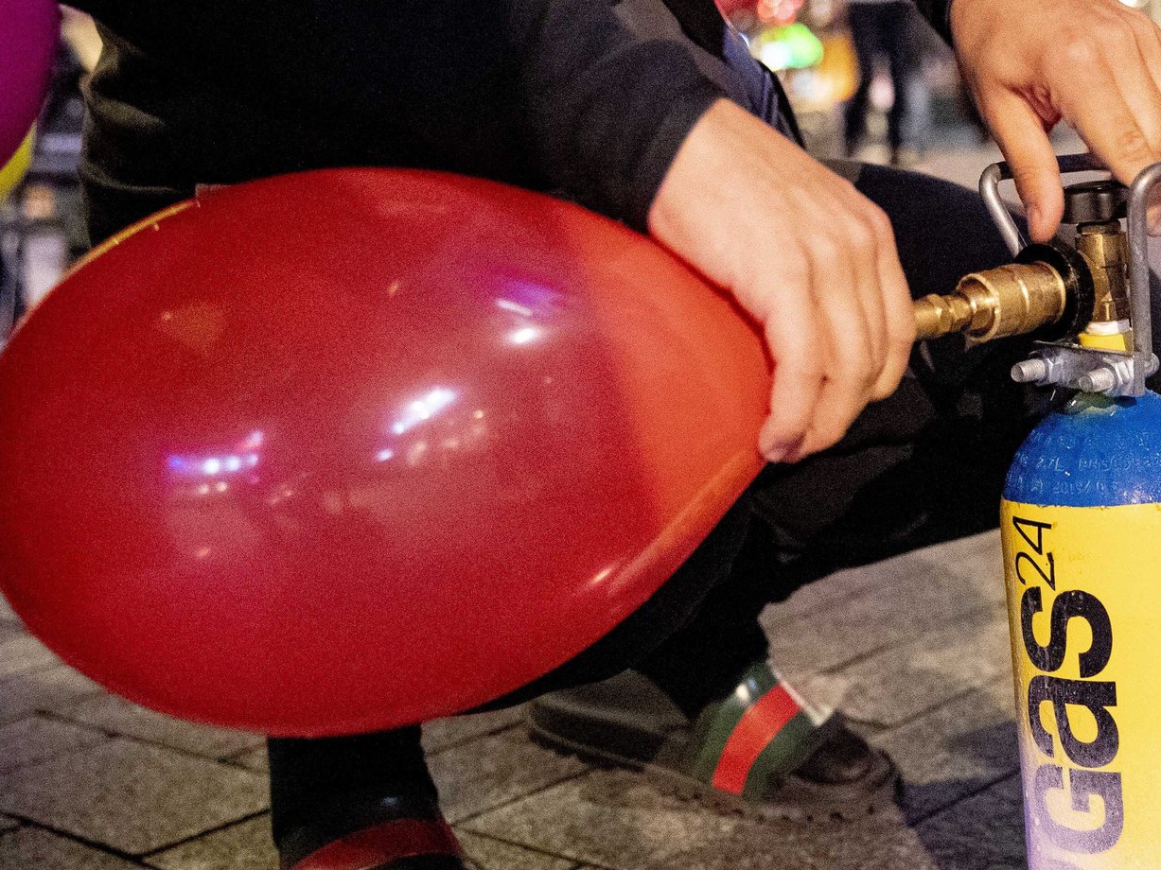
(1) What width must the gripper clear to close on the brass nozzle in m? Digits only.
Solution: 0.03
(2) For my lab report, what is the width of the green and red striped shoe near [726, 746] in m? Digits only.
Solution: 0.10
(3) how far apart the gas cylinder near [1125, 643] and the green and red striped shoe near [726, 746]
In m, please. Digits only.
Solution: 0.50
